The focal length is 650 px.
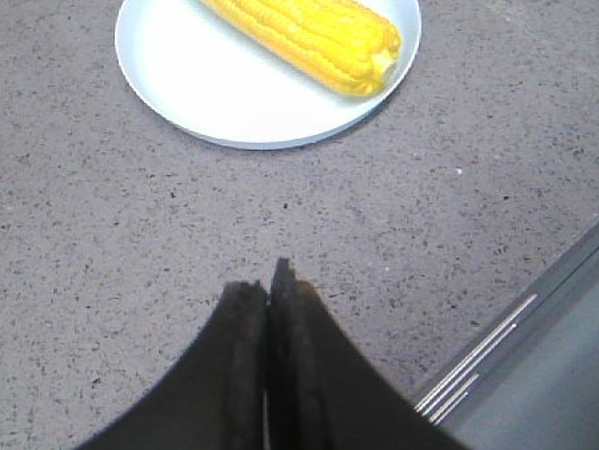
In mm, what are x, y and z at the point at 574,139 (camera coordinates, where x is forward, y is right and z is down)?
(363, 150, -47)

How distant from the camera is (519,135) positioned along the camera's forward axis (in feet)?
1.199

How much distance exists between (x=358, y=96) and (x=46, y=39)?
0.675ft

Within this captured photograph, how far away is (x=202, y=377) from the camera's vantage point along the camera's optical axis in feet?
0.281

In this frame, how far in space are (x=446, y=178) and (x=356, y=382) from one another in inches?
11.06

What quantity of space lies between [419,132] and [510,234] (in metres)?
0.075

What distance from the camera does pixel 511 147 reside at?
14.24 inches

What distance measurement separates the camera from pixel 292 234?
33.9 cm

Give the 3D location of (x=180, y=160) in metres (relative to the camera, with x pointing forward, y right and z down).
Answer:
(0.362, -0.066, -0.036)

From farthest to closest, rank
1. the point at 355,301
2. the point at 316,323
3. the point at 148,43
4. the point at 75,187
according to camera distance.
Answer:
the point at 148,43 > the point at 75,187 > the point at 355,301 > the point at 316,323

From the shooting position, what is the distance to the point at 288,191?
35.1 centimetres

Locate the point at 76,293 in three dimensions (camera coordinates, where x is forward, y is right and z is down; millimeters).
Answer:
(325, -111, 34)

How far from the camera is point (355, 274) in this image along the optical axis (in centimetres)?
32.7

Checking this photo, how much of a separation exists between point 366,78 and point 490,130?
7.7 centimetres

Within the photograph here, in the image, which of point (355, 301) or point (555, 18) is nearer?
point (355, 301)

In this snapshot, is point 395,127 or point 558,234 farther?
point 395,127

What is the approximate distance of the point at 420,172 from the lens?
35.5cm

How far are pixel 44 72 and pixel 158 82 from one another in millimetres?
77

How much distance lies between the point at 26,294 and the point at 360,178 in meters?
0.182

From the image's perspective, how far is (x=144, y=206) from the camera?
348 millimetres

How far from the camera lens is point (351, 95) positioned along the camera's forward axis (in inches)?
14.26

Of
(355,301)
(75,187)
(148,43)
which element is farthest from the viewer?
(148,43)
